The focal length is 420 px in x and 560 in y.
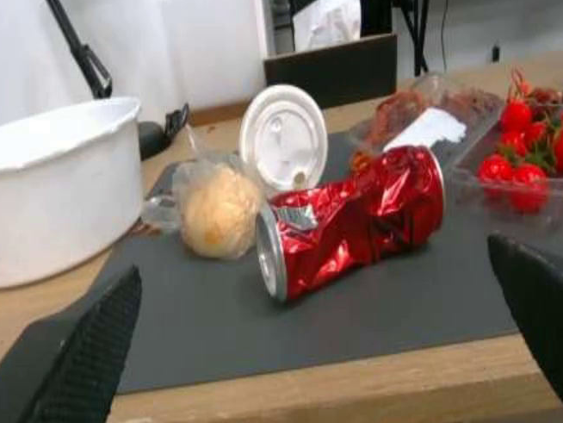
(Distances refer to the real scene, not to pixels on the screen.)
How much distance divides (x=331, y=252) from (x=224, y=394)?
108mm

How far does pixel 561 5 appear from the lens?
2.587 m

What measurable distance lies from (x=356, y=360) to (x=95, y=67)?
0.615 metres

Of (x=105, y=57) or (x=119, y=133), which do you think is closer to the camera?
(x=119, y=133)

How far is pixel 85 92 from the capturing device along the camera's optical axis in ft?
2.678

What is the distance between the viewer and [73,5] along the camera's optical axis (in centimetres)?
78.0

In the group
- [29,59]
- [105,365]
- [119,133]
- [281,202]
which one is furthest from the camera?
[29,59]

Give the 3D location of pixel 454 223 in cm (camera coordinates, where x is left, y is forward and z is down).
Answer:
(-14.3, 35.0, 0.8)

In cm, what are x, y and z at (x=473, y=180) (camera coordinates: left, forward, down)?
(-15.6, 34.6, -1.9)

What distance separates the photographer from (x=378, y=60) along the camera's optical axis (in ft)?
2.382

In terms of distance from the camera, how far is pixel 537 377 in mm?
218

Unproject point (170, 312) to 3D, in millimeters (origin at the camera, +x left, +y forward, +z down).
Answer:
(84, 316, 58)

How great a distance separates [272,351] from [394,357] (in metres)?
0.074

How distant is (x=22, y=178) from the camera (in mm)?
349

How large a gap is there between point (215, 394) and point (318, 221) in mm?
116

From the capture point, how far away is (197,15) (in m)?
0.751

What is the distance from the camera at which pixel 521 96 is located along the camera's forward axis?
533 mm

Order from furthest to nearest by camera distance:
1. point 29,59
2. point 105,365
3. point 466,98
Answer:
point 29,59 → point 466,98 → point 105,365

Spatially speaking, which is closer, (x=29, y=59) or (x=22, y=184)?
(x=22, y=184)

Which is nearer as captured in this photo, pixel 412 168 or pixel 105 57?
pixel 412 168

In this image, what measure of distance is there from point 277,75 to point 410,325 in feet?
1.669

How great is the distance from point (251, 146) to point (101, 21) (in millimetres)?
534

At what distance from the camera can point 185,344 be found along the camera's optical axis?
0.282 m
